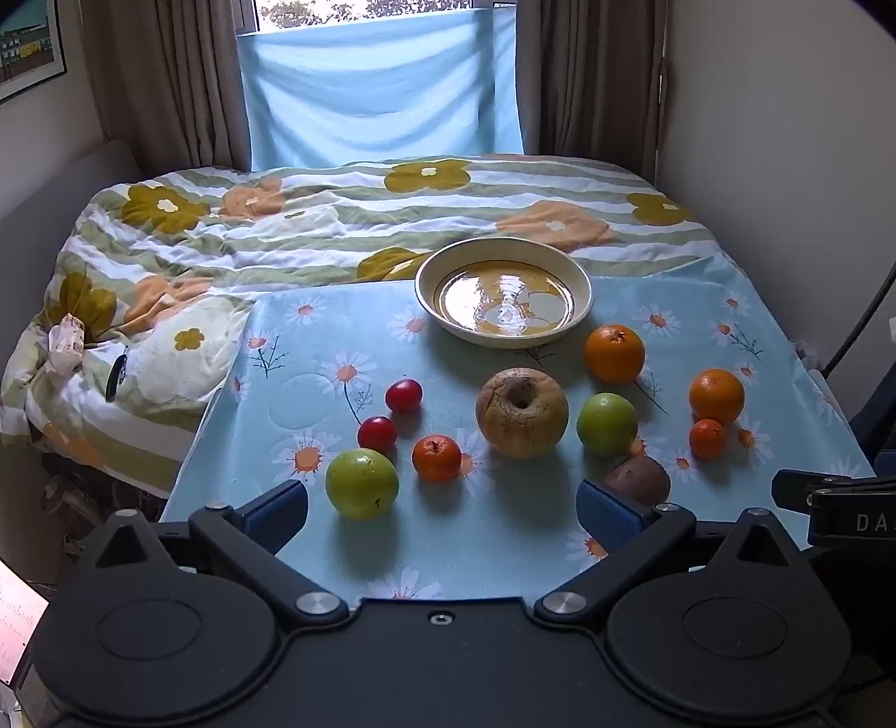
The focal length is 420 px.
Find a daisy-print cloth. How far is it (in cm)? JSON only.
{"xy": [499, 532], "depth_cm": 30.2}
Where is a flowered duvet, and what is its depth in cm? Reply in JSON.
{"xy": [163, 266], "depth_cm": 94.0}
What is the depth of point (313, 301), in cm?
50.5
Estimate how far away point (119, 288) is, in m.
0.82
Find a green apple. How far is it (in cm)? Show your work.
Location: (362, 479)
Opposite edges: (326, 483), (398, 483)
Size in pixels = 398 - 326 = 72 px
Physical size ≈ 5.3 cm
Distance = focal length × physical size / size in pixels = 420 × 5.3 / 72 = 30.9 cm
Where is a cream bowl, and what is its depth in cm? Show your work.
Location: (465, 253)
Opposite edges: (415, 292), (592, 292)
Size in pixels = 592 - 415 = 177 px
Physical size ≈ 19.9 cm
Distance = focal length × physical size / size in pixels = 420 × 19.9 / 177 = 47.2 cm
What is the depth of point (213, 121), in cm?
121.8
